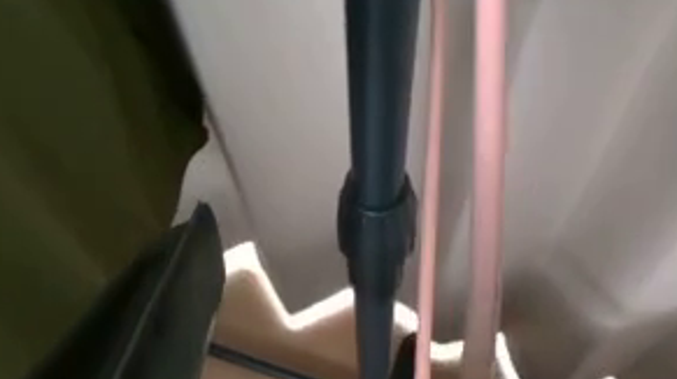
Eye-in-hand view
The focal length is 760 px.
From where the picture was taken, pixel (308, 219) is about 33.2 in away.
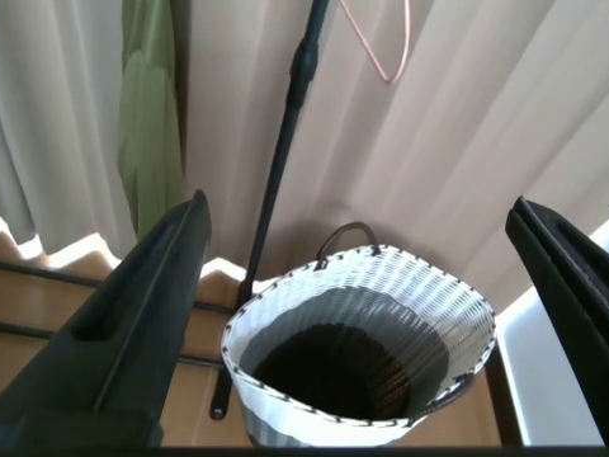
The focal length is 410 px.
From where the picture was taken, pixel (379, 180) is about 36.9 in away.
